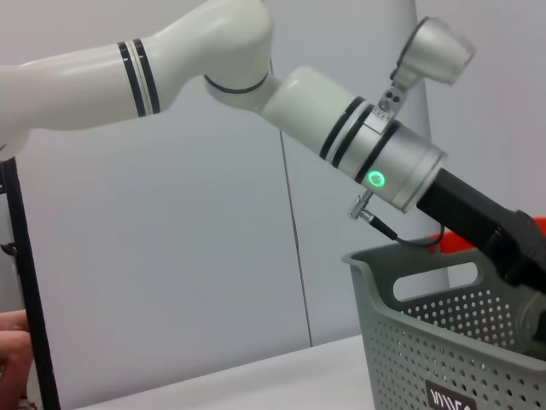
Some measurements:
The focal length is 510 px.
The spot at pixel (361,174) to the spot at pixel (417,325), how far? Give it in centimeters. Tell me briefly. ~12.8 centimeters
farther from camera: the spot at pixel (361,174) or the spot at pixel (337,231)? Answer in a sentence. It's the spot at pixel (337,231).
Tell me how far it is between the spot at pixel (257,32) and the spot at pixel (337,231). Give it in centimeters. Tell me briefly. Around 52.8 centimeters, point to point.
Need to know the nearer one: the spot at pixel (393,223) or the spot at pixel (257,32). Tell me briefly. Looks like the spot at pixel (257,32).
200 centimeters — is the spot at pixel (25,209) closer than that to the camera? yes
